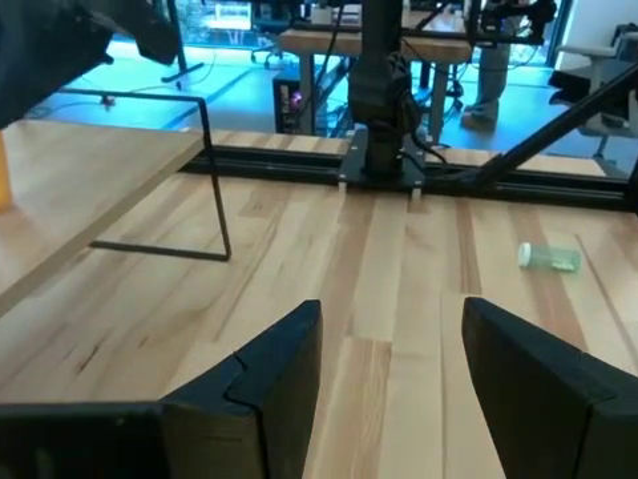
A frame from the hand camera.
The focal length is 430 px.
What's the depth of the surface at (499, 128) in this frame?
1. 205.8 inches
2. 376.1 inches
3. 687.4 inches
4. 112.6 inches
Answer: 4.
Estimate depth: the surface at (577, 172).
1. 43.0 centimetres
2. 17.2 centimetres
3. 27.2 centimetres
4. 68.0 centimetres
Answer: 4.
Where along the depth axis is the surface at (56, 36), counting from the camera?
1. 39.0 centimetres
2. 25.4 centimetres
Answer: 2.
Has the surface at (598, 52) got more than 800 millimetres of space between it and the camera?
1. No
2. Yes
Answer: 2.
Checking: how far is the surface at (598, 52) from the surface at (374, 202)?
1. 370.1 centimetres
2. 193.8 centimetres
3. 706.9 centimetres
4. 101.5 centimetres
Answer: 2.
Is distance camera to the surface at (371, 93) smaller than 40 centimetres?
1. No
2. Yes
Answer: 1.
